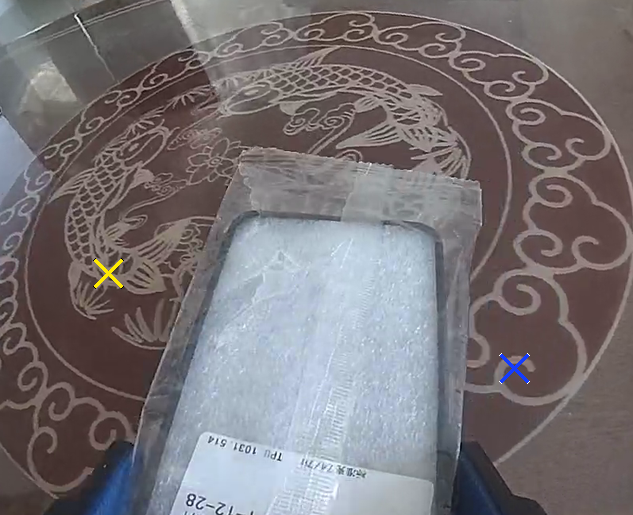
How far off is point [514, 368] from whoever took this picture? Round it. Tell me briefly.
Point [514, 368] sits about 14 cm away.
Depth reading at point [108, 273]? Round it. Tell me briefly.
Approximately 21 cm.
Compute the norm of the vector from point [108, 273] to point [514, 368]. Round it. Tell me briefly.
My estimate is 17 cm.
